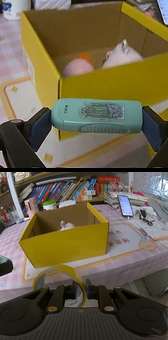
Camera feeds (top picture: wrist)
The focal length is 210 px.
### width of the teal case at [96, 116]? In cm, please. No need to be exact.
about 2cm

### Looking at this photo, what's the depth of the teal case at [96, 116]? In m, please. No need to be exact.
about 0.13m

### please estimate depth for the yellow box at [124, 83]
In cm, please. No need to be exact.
about 29cm

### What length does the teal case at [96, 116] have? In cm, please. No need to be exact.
about 6cm

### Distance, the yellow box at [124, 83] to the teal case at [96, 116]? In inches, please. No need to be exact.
about 6in

